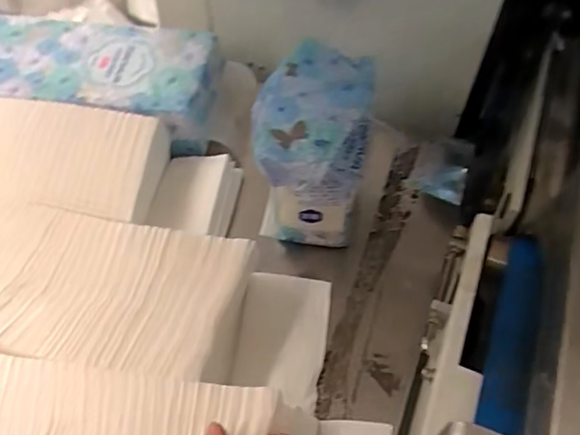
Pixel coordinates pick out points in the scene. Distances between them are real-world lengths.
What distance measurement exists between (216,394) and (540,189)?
41.8 cm

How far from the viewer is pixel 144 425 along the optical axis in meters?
0.43

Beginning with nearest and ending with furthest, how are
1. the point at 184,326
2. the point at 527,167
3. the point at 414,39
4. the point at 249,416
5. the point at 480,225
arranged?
the point at 249,416 < the point at 184,326 < the point at 480,225 < the point at 527,167 < the point at 414,39

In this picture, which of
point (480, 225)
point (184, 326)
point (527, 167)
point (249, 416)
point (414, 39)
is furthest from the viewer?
point (414, 39)

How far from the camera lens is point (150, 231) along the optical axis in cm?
54.4

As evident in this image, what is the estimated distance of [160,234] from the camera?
54.1 cm

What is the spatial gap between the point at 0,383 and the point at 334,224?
13.83 inches

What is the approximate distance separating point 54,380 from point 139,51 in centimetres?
43.2

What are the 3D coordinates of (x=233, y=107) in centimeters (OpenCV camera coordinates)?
(-8.0, -15.5, 75.3)

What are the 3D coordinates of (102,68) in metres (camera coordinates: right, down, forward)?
(-0.241, -0.192, 0.684)

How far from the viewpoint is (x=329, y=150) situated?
0.49 metres

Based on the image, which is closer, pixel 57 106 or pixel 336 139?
pixel 336 139

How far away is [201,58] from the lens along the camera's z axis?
26.82 inches

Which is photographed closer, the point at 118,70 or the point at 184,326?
the point at 184,326

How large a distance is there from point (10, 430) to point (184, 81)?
1.398 feet

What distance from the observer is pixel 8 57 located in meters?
0.71

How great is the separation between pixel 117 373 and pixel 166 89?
359 mm

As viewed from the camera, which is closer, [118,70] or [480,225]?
[480,225]

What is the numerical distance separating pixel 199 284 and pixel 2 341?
17.9cm

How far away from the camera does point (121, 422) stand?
0.43 meters

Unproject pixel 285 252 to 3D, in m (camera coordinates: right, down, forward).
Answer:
(-0.005, 0.043, 0.640)

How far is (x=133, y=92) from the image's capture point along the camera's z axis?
65.9 centimetres

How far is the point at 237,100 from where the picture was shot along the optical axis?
0.75 meters
